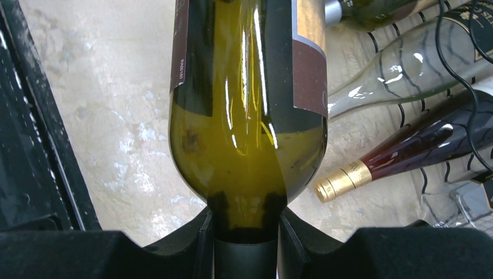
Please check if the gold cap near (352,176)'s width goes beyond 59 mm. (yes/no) No
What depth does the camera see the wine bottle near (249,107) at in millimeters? 90 mm
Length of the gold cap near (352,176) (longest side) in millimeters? 66 mm
